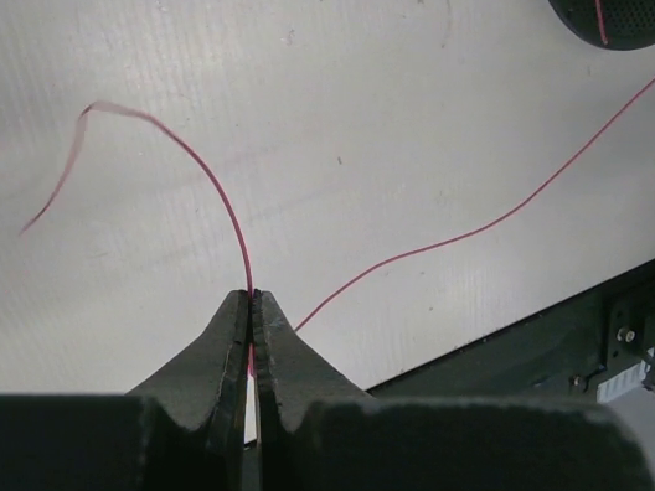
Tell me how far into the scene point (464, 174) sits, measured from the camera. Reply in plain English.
It's roughly 0.341 metres from the lens.
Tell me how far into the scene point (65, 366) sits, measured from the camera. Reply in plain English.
It's roughly 0.256 metres from the lens.
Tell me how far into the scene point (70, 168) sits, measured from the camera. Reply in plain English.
It's roughly 0.228 metres from the lens.
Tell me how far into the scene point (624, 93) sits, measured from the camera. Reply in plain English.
It's roughly 0.387 metres from the lens.
